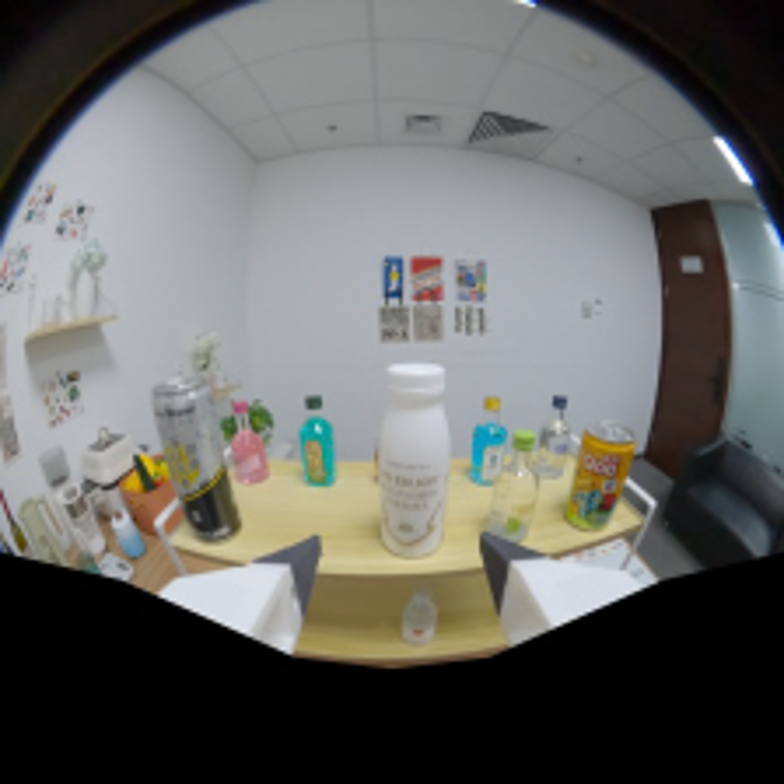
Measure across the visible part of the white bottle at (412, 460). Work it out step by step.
True size: about 4.8 cm
Edge pixels: (379, 460), (449, 460)
Size in pixels = 449 - 379 = 70 px
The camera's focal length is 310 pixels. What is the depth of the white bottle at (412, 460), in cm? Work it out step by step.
Depth = focal length * true size / size in pixels = 310 * 4.8 / 70 = 21.3 cm
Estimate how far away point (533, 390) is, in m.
2.104
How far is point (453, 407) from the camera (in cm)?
213.0
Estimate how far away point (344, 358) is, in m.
2.028
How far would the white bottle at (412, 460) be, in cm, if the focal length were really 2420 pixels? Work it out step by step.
Depth = focal length * true size / size in pixels = 2420 * 4.8 / 70 = 165.9 cm
